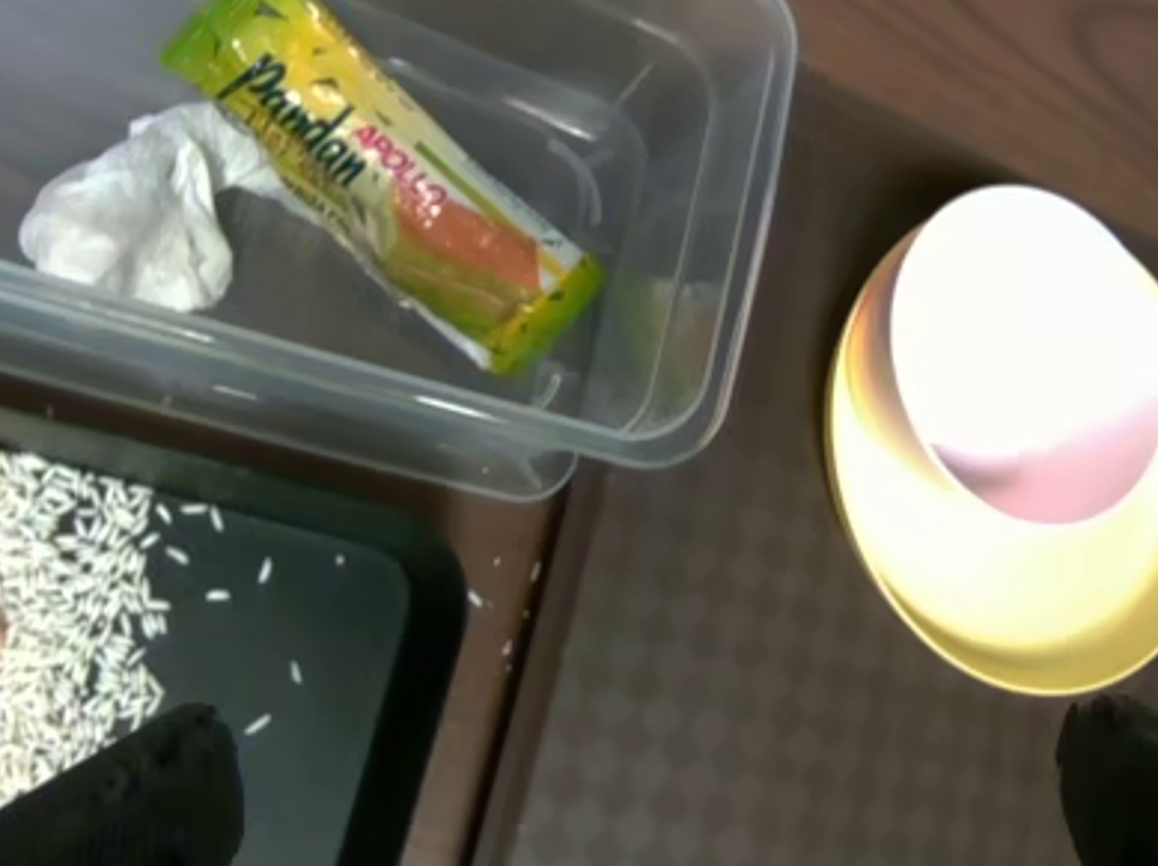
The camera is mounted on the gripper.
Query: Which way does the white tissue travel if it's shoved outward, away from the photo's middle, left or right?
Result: Left
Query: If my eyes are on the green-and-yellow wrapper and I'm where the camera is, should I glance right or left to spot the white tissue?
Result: Left
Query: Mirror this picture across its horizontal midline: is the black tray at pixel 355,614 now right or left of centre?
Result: Left
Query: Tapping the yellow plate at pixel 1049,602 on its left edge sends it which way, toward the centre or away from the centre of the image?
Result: Away from the centre
